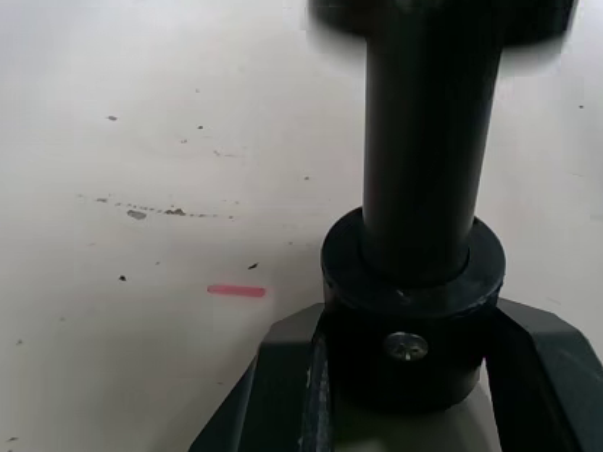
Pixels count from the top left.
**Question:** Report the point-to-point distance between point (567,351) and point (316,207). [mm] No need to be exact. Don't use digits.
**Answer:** Seventy-six millimetres.

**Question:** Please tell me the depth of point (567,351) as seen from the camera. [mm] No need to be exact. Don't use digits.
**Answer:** Seventy millimetres.

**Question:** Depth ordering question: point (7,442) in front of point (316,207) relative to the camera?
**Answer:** Yes.

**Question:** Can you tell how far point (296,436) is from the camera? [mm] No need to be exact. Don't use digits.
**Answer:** Sixty-three millimetres.

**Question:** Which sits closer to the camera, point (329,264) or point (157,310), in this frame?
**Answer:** Point (329,264).

